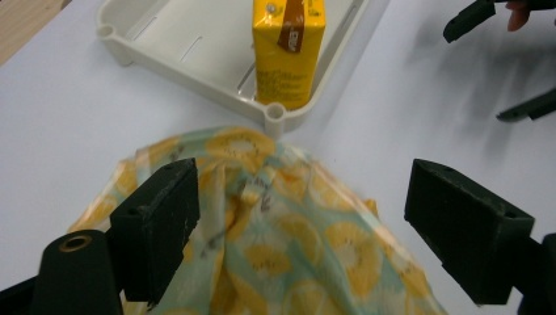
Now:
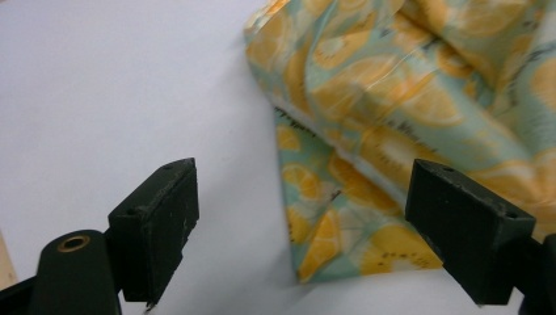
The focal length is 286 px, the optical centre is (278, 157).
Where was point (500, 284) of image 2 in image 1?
on the gripper
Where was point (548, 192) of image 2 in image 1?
out of view
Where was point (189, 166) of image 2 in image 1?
on the gripper
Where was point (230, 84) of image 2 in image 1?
out of view
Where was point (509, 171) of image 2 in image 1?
out of view
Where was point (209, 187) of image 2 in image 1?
out of view
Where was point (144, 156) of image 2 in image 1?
out of view
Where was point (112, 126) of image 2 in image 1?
out of view
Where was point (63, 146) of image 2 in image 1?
out of view
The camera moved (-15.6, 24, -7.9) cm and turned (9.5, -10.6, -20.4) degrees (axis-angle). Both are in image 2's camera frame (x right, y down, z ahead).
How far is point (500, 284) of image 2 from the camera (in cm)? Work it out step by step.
Same point in image 1: it moves with the camera, so can't triangulate
Depth ≈ 6.7 cm
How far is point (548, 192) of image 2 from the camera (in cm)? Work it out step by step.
Same point in image 1: out of view, so can't triangulate
Depth ≈ 10.7 cm
